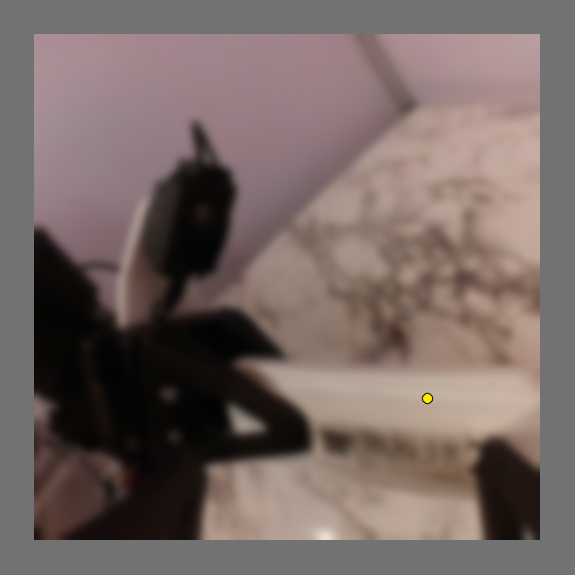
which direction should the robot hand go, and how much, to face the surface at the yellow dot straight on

It needs 2.6 cm to the right and 0.9 cm up.

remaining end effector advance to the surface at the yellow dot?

1.8 cm along the approach axis.

